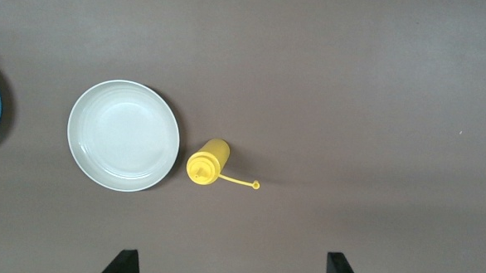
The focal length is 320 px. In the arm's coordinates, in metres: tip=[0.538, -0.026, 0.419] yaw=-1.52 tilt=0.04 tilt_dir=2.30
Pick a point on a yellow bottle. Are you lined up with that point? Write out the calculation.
Yellow bottle: pixel (206, 165)
Where the gripper would land: (255, 142)
Offset right in the image ≈ -0.064 m
Offset up in the image ≈ -0.009 m
Image right, in the arm's axes = (cos(yaw), sin(yaw)) = (cos(-1.52), sin(-1.52)) = (0.051, -0.999)
Image up, in the arm's axes = (-sin(yaw), cos(yaw)) = (0.999, 0.051)
Move = offset right × image right + offset up × image up = -0.064 × (0.051, -0.999) + (-0.009) × (0.999, 0.051) = (-0.012, 0.063) m
New position = tip + move = (0.538, -0.026) + (-0.012, 0.063) = (0.526, 0.037) m
Distance to move = √((-0.012)² + 0.063²) = 0.064 m
Lined up (within 0.02 m)? 0.064 ≥ 0.02, so no
